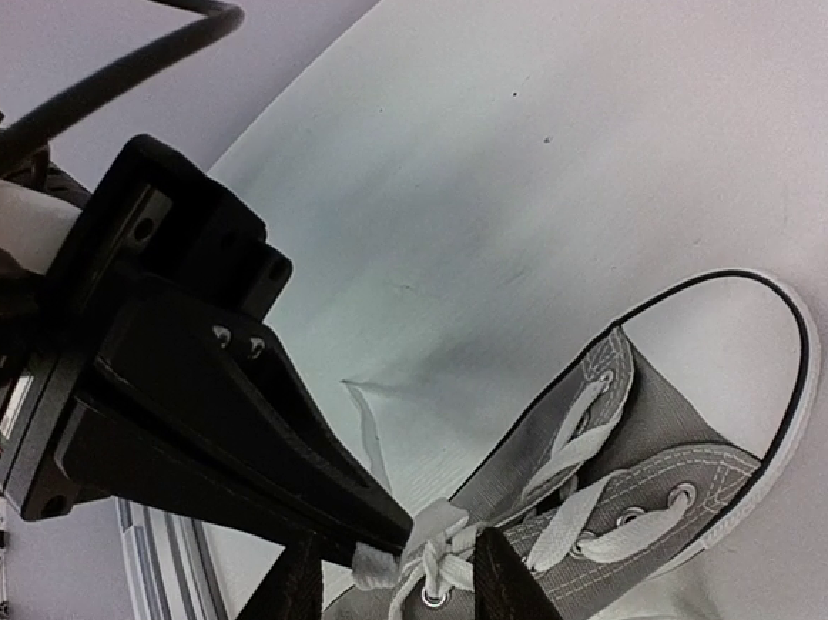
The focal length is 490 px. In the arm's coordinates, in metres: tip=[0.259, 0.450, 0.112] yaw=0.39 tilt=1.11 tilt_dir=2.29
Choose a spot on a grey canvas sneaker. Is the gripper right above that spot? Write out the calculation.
Grey canvas sneaker: pixel (670, 426)
Spot straight below the gripper: (554, 548)
Offset right in the picture: about 0.054 m
Offset up in the picture: about 0.030 m
Picture right, in the arm's axes = (cos(yaw), sin(yaw)) = (cos(0.39), sin(0.39)) = (0.925, 0.380)
Picture up, in the arm's axes = (-sin(yaw), cos(yaw)) = (-0.380, 0.925)
Move = offset right * picture right + offset up * picture up = 0.054 * (0.925, 0.380) + 0.030 * (-0.380, 0.925) = (0.039, 0.048) m
Goal = tip + move = (0.259, 0.450) + (0.039, 0.048) = (0.298, 0.498) m
Length of the move = sqrt(0.039^2 + 0.048^2) = 0.062 m
Lined up (within 0.02 m)? 0.062 >= 0.02, so no
